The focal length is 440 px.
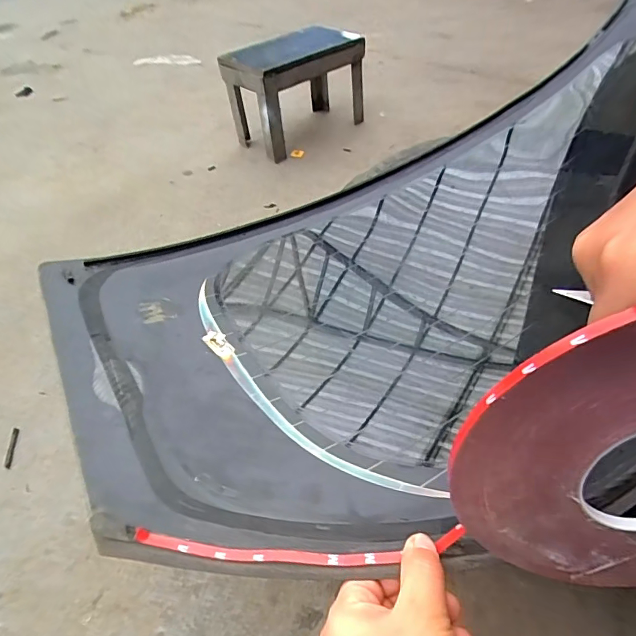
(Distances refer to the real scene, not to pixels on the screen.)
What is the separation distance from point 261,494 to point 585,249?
23.2 centimetres

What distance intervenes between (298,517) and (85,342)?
226 mm

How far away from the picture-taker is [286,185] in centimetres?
102.3

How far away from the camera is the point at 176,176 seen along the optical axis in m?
1.08

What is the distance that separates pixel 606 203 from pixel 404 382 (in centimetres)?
42.0

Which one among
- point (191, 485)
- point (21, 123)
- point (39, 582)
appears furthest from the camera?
point (21, 123)

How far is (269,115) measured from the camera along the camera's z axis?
1014 mm

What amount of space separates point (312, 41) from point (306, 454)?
1082 millimetres

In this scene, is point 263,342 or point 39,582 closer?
point 263,342

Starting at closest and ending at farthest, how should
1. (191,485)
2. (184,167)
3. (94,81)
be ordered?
(191,485) → (184,167) → (94,81)

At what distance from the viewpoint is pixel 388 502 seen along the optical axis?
289 mm

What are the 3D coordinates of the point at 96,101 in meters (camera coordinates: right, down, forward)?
(-0.748, -0.729, 1.461)

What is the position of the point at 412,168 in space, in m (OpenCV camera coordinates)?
(0.133, -0.211, 0.614)

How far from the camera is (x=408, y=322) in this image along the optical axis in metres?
0.36

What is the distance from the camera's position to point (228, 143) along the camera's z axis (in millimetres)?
1189

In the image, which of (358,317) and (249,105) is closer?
(358,317)

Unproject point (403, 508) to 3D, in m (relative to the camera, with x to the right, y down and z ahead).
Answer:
(0.056, 0.125, 0.286)

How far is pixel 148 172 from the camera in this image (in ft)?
3.61

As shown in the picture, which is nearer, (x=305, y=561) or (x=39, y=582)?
(x=305, y=561)

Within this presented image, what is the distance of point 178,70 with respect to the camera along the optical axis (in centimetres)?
164.4

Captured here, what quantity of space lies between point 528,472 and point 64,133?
155.5 centimetres

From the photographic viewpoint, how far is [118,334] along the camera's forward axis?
374mm

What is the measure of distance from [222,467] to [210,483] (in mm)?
14
